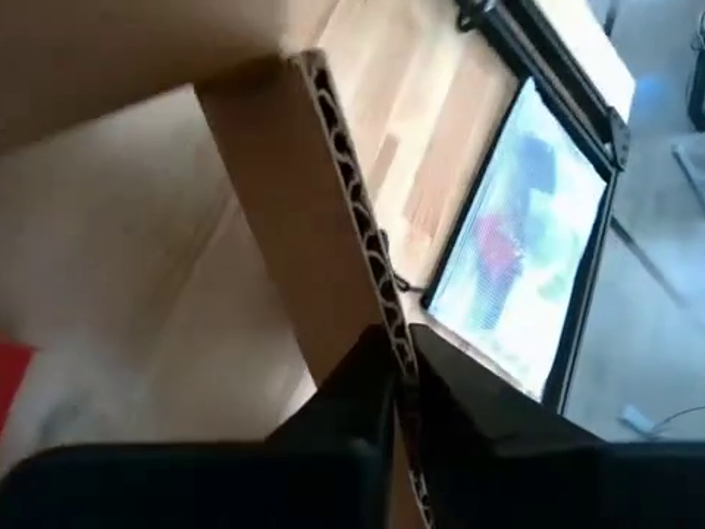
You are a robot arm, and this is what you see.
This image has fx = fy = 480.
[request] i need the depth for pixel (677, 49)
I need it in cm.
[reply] Depth: 285.5 cm.
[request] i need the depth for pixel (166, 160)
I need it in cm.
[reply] Depth: 29.4 cm.
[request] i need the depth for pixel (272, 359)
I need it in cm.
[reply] Depth: 32.7 cm.
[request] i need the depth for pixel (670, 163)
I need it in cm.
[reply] Depth: 271.1 cm.
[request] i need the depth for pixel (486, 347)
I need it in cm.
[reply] Depth: 45.3 cm.
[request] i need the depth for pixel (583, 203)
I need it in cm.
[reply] Depth: 55.8 cm.
